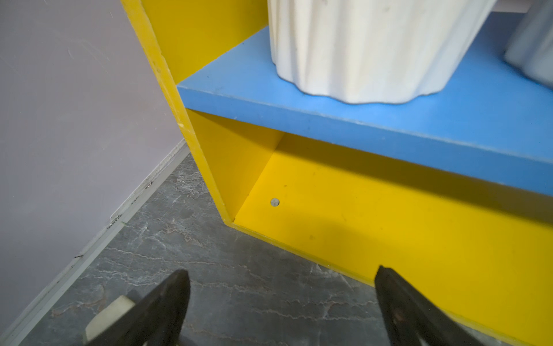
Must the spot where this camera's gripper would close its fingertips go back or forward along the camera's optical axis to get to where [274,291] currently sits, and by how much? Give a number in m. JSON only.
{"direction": "forward", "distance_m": 0.068}

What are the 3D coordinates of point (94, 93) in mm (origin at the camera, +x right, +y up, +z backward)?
(-208, 82, -219)

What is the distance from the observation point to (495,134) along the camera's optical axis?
68 mm

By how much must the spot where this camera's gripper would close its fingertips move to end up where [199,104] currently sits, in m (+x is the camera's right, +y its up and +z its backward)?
(-0.041, 0.082, -0.004)

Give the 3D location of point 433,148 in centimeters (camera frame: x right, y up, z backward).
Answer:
(5.6, 0.7, -6.9)

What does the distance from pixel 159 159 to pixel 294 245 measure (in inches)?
10.10

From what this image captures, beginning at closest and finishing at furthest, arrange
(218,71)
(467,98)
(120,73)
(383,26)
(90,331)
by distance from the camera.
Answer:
(383,26) < (467,98) < (218,71) < (90,331) < (120,73)

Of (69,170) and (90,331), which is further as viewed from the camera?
(69,170)

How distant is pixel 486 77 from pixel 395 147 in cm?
6.8

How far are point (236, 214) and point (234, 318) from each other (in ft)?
0.270

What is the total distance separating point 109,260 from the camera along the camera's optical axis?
0.186 m

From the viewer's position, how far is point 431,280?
0.157m

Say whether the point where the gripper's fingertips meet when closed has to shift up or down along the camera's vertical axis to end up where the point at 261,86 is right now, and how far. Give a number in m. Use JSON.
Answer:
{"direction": "up", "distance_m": 0.089}

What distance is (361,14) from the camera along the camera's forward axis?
6.1cm

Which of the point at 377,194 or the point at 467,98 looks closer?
the point at 467,98

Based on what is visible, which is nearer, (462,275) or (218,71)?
(218,71)

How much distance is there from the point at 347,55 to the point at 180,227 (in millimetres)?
209

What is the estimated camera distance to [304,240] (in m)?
0.182

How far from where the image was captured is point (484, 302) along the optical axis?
147mm

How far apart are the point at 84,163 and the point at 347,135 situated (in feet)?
0.920

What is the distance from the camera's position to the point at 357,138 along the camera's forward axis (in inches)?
3.11

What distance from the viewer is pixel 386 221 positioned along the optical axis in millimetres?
189

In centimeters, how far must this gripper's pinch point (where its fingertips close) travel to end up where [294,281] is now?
8.4

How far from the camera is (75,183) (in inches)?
8.26

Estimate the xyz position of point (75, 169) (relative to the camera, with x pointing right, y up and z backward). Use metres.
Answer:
(-0.219, 0.002, -0.209)

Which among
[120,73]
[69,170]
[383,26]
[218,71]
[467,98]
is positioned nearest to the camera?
[383,26]

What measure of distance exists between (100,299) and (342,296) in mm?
204
